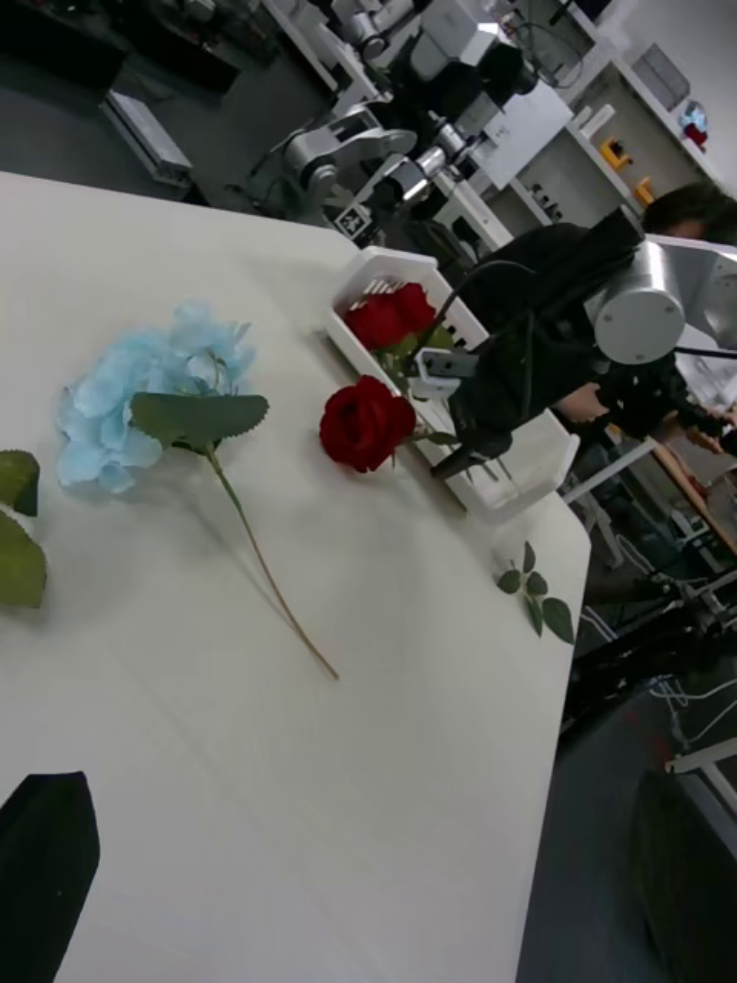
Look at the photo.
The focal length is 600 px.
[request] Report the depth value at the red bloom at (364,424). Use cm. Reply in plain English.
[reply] Approximately 58.0 cm.
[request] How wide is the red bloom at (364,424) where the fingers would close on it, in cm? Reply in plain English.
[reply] Close to 8.2 cm.
